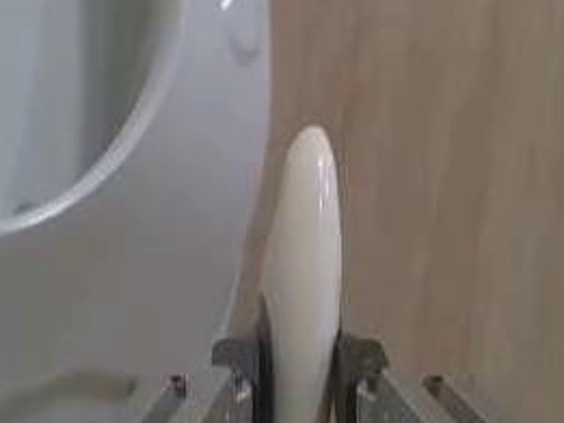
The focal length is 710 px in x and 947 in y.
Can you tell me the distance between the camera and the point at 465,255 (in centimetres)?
66.3

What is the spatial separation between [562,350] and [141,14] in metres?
0.420

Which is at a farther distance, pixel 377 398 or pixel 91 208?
pixel 91 208

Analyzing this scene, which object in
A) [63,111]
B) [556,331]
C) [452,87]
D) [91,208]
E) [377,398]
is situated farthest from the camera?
[452,87]

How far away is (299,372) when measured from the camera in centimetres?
19.0

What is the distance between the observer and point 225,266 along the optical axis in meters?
0.398

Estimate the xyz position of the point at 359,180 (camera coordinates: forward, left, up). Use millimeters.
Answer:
(736, -80, 26)

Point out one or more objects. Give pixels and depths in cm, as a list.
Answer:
- handle [301, 240]: 19.5 cm

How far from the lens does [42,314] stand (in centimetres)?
32.3

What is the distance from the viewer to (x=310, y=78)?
2.607 ft

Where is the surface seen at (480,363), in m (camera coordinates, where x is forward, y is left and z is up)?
(0.639, -0.177, -0.101)

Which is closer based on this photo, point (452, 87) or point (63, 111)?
point (63, 111)

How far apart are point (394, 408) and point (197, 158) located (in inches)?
8.76

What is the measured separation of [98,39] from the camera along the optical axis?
1.318 ft

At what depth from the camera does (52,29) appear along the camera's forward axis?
1.274 ft

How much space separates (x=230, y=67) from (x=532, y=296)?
363 millimetres

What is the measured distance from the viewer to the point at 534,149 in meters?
0.645

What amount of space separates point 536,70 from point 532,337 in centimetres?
18.7
